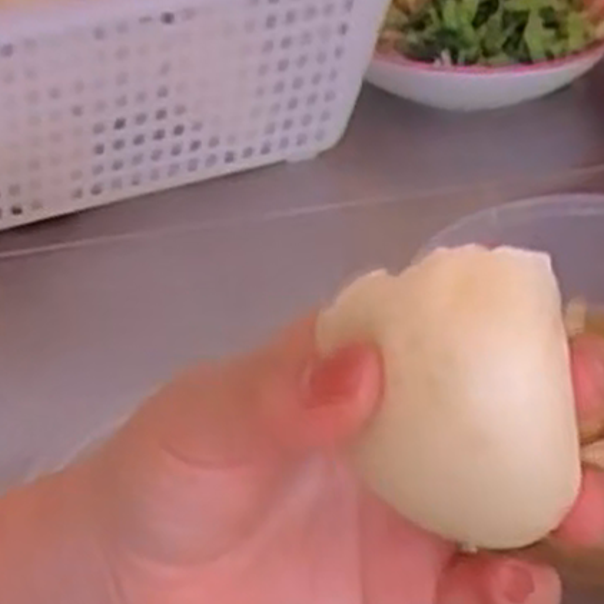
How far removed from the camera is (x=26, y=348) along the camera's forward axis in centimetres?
57.2

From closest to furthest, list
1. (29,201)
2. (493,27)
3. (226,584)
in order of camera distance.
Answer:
(226,584)
(29,201)
(493,27)

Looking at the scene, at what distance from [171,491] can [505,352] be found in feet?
0.285

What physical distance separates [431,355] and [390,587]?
0.278 ft

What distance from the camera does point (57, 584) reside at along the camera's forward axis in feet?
0.885

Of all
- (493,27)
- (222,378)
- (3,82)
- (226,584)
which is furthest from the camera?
(493,27)

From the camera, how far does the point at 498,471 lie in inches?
7.81

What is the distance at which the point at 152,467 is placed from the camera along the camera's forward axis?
9.58 inches

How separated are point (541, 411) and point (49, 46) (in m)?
0.373

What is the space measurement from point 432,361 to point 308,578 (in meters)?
0.084

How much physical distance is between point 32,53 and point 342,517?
32.5 centimetres

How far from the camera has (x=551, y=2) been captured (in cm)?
71.8

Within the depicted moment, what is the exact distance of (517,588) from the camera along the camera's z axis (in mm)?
222

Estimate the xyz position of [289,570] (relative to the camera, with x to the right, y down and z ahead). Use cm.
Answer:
(-0.3, 6.2, 25.6)

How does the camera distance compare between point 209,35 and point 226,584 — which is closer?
point 226,584

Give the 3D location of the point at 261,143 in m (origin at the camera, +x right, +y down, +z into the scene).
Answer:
(-0.023, -0.087, 0.621)

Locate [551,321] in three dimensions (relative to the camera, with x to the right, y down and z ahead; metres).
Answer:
(0.042, 0.003, 0.194)

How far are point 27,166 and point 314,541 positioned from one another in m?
0.346

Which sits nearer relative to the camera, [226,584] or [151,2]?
[226,584]

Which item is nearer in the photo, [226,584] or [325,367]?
[325,367]

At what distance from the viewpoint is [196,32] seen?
53.5cm

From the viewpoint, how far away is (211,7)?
0.525 m

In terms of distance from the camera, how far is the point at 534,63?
0.675m
